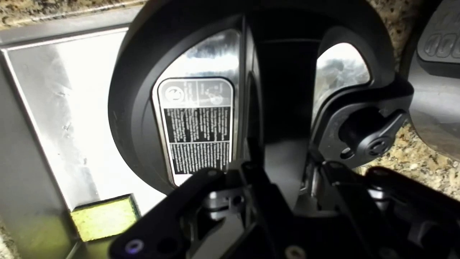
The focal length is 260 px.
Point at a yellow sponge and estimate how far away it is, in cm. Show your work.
Location: (102, 218)
Opposite edges: (76, 225), (137, 211)
Span in pixels = sqrt((137 - 76)^2 + (225 - 211)^2) = 63 px
True span: about 12.2 cm
Depth = focal length * true span / span in pixels = 260 * 12.2 / 63 = 50.3 cm
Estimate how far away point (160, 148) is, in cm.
18.4
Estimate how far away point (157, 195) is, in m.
0.546
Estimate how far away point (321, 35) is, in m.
0.133
